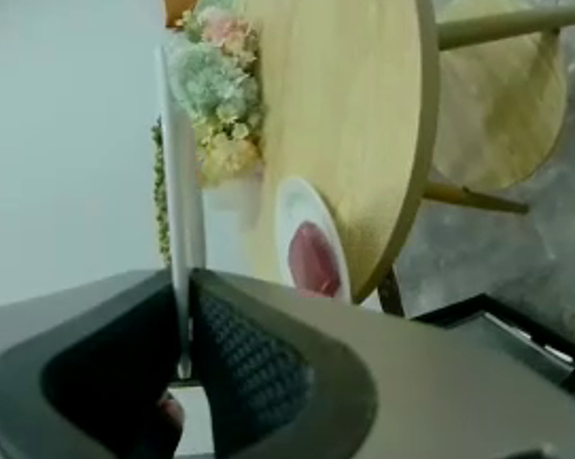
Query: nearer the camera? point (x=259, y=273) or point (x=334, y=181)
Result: Point (x=334, y=181).
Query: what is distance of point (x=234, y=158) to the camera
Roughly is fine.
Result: 18 inches.
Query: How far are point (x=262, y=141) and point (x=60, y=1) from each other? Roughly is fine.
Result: 70 inches.
